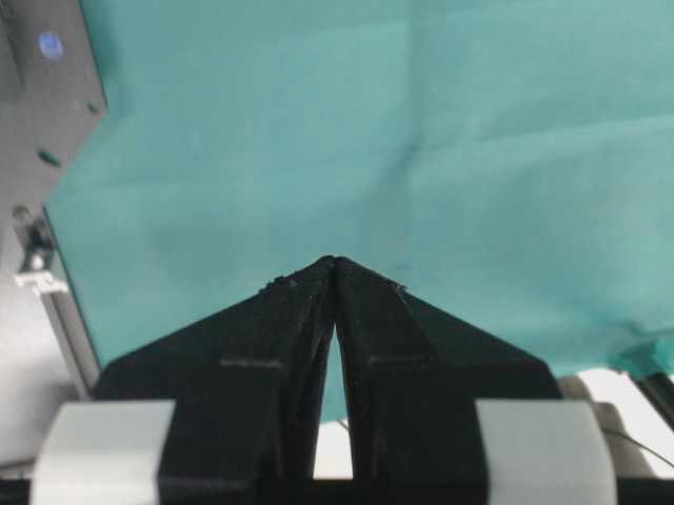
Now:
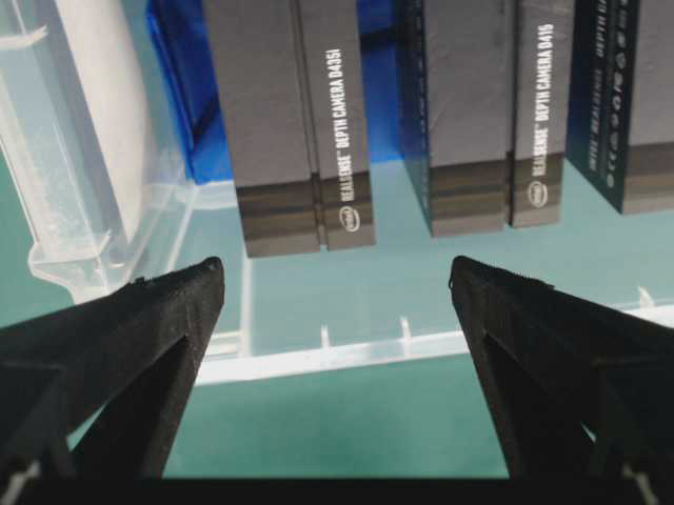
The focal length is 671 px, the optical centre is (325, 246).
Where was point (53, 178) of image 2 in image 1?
out of view
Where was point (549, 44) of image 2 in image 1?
out of view
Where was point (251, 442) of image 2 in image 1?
[485, 212]
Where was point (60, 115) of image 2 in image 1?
out of view
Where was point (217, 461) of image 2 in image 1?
[448, 237]
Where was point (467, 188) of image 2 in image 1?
out of view
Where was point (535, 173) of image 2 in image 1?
out of view
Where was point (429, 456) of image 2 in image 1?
[645, 222]
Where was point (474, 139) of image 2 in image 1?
out of view
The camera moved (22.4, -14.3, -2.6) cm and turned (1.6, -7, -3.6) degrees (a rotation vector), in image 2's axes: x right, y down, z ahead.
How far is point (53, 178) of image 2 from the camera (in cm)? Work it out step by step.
In image 1: out of view, so can't triangulate
Depth by eye ≈ 21.0 cm
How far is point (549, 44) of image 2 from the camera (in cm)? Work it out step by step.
In image 1: out of view, so can't triangulate
Depth by eye ≈ 25.0 cm
